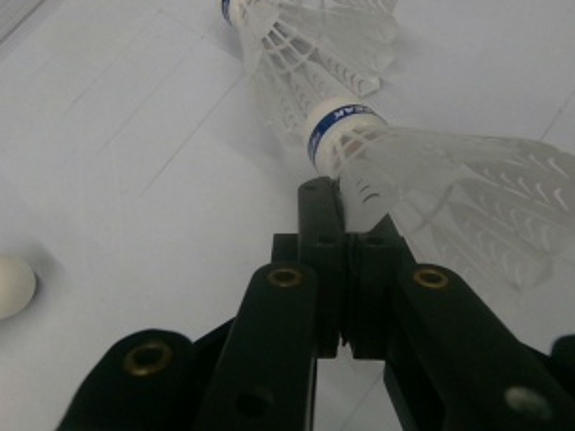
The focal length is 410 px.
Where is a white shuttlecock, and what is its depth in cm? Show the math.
Location: (314, 23)
Endpoints: (243, 56), (391, 56)
Span in pixels = 391 - 243 = 148 px
Physical span ≈ 6.2 cm
Depth = focal length · physical span / span in pixels = 410 · 6.2 / 148 = 17.2 cm
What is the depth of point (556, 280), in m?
0.144
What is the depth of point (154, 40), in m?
0.200
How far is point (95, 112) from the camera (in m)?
0.192
